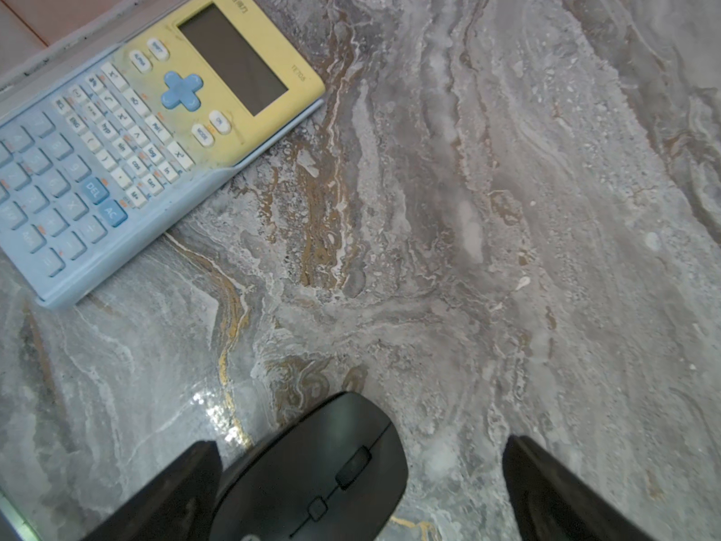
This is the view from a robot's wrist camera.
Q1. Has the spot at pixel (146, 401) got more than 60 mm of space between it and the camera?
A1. yes

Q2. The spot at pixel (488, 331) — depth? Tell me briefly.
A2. The camera is 159 mm from the spot at pixel (488, 331).

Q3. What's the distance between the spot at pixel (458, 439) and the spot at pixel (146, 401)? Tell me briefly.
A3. I get 149 mm.

